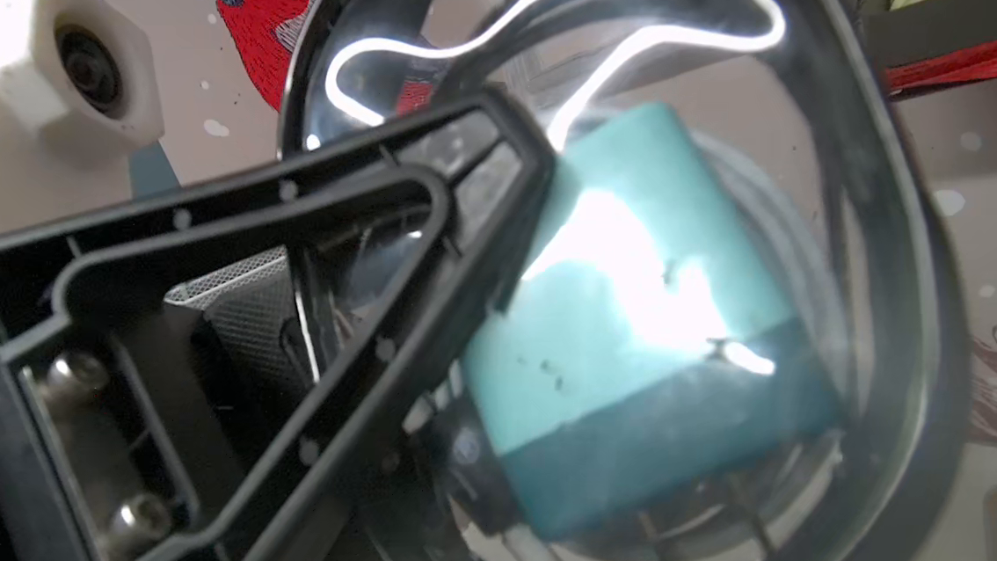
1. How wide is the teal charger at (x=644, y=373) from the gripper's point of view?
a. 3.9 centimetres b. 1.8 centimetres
a
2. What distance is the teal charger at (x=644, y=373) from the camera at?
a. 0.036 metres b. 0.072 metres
b
